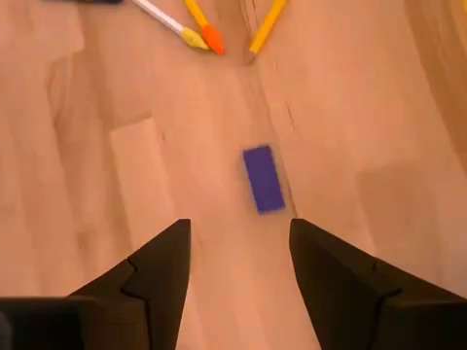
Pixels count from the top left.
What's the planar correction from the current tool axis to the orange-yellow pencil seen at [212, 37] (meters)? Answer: left by 0.013, up by 0.070
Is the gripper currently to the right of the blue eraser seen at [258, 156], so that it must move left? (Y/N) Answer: N.
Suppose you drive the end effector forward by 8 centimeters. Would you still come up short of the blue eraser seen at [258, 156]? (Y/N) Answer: Y.
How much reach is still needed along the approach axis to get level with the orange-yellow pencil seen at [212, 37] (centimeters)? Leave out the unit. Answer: 16.9
